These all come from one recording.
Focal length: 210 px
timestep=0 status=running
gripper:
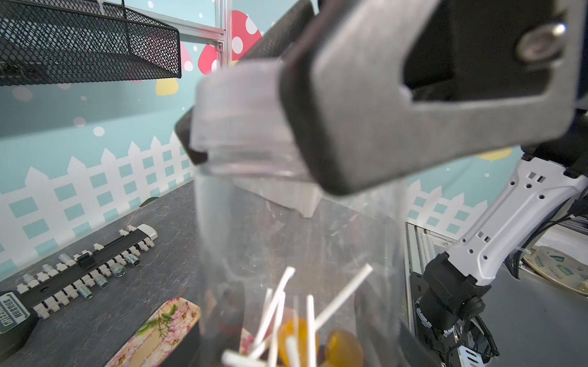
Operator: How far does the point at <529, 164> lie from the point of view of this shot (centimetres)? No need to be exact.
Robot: approx. 30 cm
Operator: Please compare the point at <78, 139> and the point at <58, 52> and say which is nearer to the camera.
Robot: the point at <58, 52>
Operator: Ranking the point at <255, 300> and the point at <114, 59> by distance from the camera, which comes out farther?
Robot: the point at <114, 59>
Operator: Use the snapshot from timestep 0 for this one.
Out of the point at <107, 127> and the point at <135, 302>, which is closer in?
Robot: the point at <135, 302>
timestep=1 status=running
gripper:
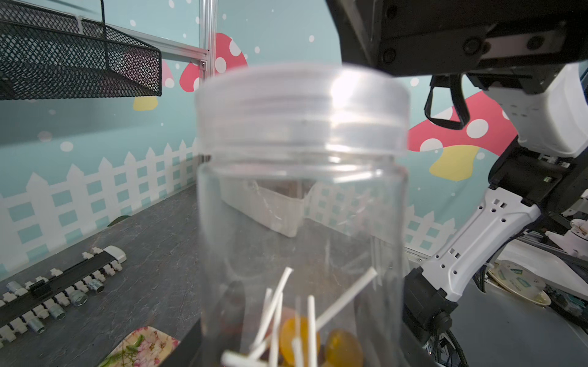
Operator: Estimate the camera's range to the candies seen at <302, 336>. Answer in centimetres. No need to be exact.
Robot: approx. 5 cm
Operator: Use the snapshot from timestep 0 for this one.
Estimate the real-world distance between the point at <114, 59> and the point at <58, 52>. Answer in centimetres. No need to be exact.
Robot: approx. 7 cm
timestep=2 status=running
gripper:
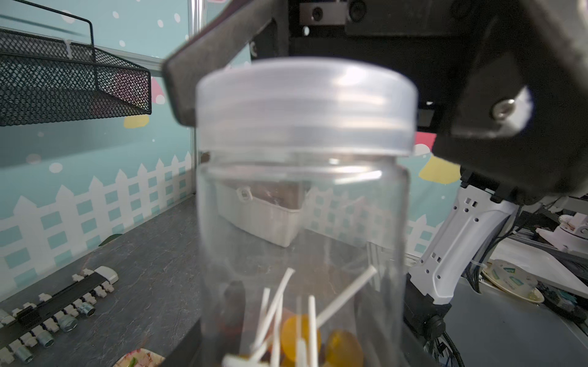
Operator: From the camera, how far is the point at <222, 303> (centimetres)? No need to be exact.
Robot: approx. 5 cm
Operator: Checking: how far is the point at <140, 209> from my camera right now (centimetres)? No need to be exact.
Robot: approx. 65 cm
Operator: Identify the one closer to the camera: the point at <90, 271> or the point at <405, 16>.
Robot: the point at <405, 16>
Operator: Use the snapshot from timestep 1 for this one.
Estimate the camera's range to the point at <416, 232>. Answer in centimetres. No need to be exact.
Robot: approx. 69 cm
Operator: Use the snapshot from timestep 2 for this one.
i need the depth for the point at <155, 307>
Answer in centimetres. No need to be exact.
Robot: approx. 42 cm
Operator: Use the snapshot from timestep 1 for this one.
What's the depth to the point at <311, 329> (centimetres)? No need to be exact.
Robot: approx. 5 cm
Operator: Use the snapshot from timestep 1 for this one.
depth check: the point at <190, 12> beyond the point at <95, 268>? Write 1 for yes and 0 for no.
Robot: 1
